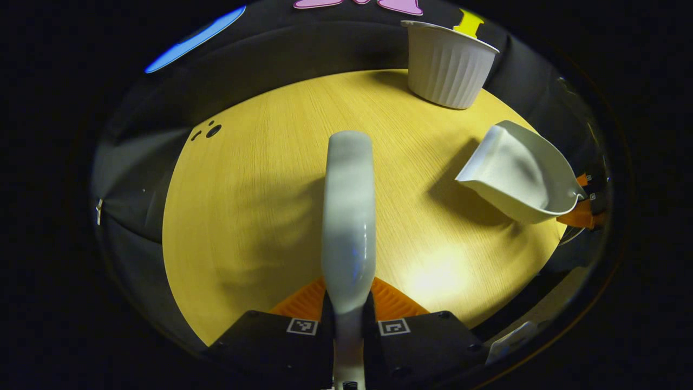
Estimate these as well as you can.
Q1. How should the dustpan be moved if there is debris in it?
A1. Keep it level or tilted slightly back so that nothing slides out over the front edge.

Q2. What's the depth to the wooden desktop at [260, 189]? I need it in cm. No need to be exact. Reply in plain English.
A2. 23 cm from the camera.

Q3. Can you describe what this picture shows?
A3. A gripper with orange fingers holds a pale, smooth-handled object over a light wooden table, with a pale dustpan at the right and a white bin at the back.

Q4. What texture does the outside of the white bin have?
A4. Vertical ridges

